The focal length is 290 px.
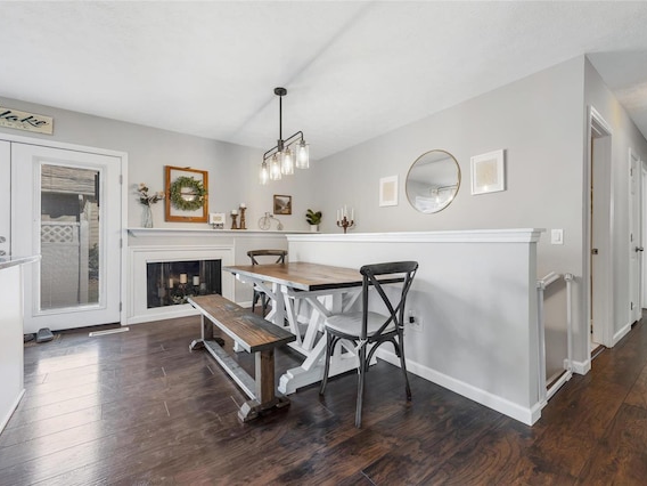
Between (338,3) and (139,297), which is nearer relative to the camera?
(338,3)

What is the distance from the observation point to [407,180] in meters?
3.65

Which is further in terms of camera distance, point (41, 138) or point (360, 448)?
point (41, 138)

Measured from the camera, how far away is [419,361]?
86.5 inches

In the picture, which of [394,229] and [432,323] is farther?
[394,229]

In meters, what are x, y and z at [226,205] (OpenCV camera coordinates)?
(-1.41, -0.54, 4.34)

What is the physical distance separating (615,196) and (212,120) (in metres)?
4.33

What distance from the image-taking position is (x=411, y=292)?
2252 millimetres

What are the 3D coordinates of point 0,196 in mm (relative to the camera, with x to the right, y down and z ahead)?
(-3200, -460, 3050)

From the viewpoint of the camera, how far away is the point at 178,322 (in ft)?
12.2

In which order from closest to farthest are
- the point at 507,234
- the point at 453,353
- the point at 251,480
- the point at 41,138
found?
the point at 251,480 → the point at 507,234 → the point at 453,353 → the point at 41,138

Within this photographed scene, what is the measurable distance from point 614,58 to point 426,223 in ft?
6.50

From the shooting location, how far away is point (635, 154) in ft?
10.8

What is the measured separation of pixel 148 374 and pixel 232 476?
136 centimetres

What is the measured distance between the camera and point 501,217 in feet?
8.63

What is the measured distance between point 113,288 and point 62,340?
0.71 m

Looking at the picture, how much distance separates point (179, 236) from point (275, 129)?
1883 millimetres

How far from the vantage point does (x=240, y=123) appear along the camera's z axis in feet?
12.0

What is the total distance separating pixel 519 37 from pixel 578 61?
1.90 ft

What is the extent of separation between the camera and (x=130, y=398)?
1950 mm

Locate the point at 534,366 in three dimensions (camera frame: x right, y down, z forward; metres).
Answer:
(1.22, 0.71, 1.65)

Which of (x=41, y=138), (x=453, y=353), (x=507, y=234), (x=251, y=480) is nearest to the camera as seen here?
(x=251, y=480)

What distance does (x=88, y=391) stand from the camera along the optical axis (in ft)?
6.72
